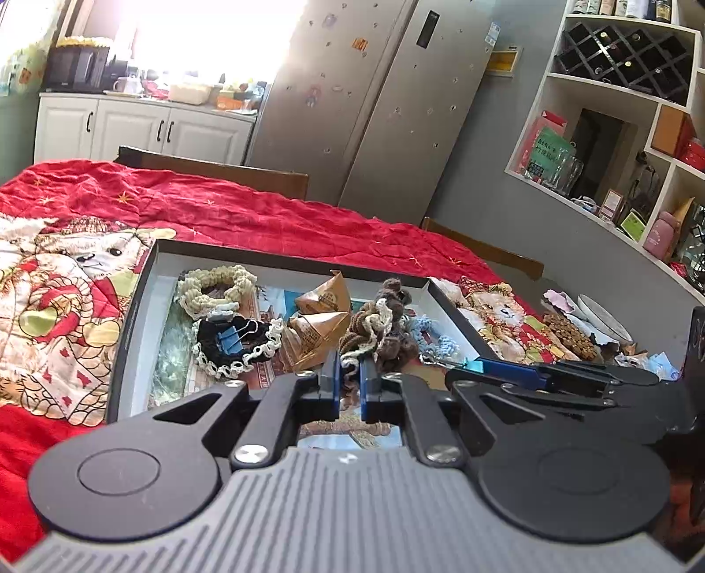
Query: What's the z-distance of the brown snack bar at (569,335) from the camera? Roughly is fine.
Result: 55 cm
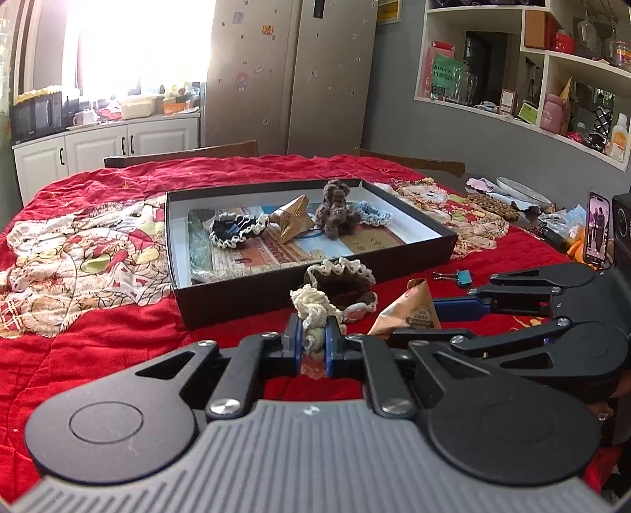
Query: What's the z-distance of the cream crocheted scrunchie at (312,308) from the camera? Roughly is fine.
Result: 15 cm
